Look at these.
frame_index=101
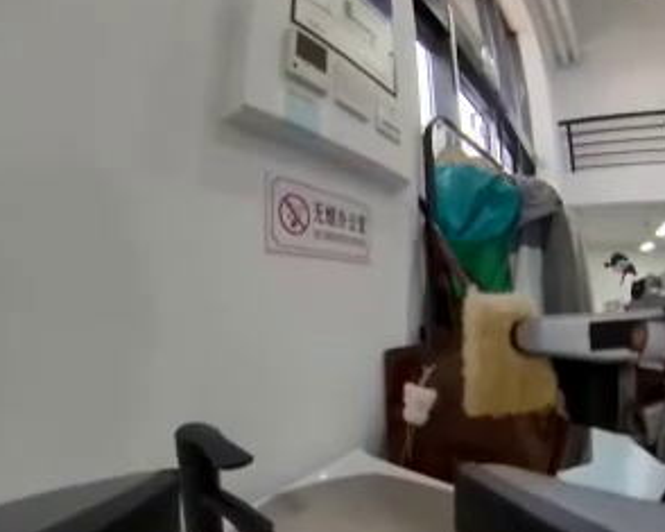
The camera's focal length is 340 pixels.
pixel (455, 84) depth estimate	172.3 centimeters
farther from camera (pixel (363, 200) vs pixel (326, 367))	Pixel (363, 200)
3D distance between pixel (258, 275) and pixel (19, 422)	33.7 centimeters
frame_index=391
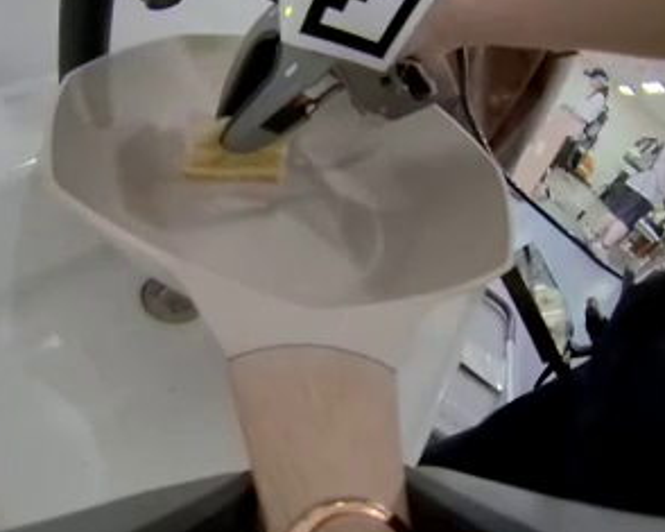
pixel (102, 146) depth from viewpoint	20.5 centimeters
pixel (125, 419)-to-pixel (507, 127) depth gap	33.1 centimeters
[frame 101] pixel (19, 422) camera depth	22.7 centimeters
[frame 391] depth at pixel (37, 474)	16.7 centimeters
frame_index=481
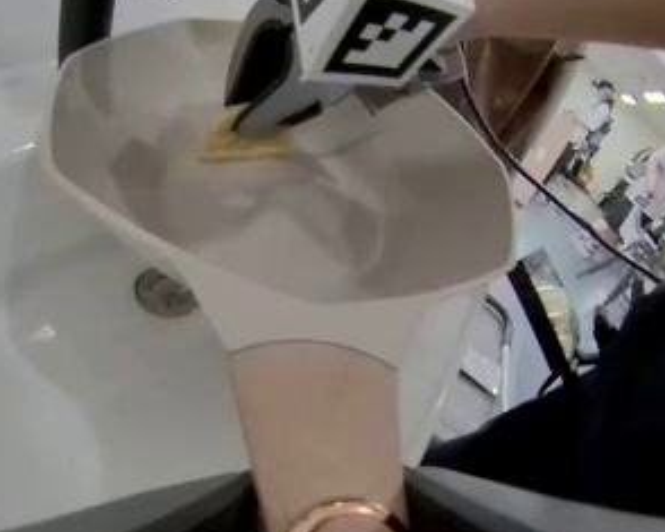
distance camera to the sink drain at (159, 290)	29.0 centimeters
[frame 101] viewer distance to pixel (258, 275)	47.2 centimeters
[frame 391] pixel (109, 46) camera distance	21.8 centimeters
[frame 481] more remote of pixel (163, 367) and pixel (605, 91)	Pixel (605, 91)
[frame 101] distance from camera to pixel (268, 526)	22.7 centimeters
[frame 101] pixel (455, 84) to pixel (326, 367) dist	177.2 centimeters
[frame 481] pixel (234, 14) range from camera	39.9 centimeters
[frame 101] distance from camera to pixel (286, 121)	46.6 centimeters
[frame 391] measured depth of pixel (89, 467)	18.6 centimeters
